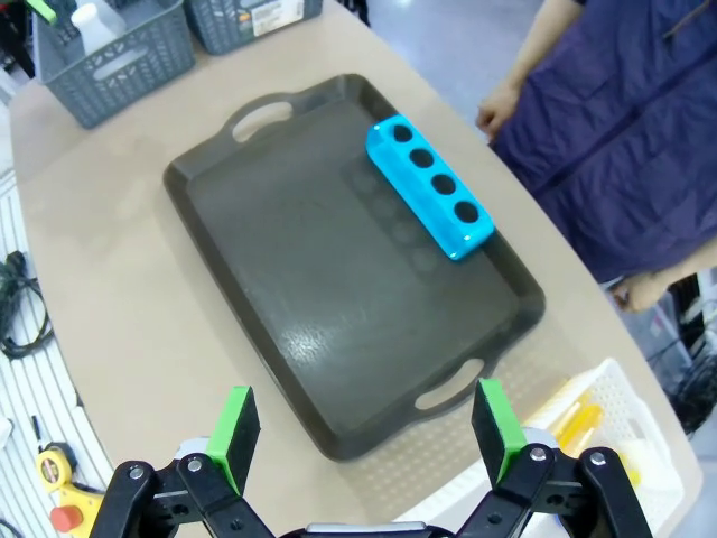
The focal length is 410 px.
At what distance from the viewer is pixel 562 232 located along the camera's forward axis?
56.3 cm

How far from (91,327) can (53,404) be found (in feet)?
0.779

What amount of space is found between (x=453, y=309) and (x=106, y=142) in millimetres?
514

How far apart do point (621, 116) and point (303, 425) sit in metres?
0.499

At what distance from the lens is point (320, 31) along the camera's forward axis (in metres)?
0.555

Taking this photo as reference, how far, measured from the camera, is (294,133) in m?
0.487

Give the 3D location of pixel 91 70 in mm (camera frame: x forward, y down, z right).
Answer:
(399, -269, -348)

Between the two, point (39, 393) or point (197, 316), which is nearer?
point (197, 316)

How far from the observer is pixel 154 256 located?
1.428 feet

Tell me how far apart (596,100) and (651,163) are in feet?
0.343

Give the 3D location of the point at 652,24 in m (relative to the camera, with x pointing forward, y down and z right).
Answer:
(0.299, -0.279, 0.324)

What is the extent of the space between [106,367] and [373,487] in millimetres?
322

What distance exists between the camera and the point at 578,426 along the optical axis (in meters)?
0.376

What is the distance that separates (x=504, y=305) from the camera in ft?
1.428

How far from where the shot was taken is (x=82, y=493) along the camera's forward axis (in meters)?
0.417

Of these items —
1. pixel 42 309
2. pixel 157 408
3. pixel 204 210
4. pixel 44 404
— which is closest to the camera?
pixel 157 408

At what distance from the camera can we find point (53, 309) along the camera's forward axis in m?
0.408

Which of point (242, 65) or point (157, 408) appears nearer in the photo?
point (157, 408)

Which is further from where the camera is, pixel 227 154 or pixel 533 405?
pixel 227 154

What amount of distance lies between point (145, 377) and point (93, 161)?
312 millimetres

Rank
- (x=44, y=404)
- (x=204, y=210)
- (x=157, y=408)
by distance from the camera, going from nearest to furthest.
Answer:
(x=157, y=408), (x=204, y=210), (x=44, y=404)

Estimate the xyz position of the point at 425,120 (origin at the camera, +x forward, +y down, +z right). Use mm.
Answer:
(509, -208, 87)

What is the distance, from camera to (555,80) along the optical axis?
45.8 centimetres
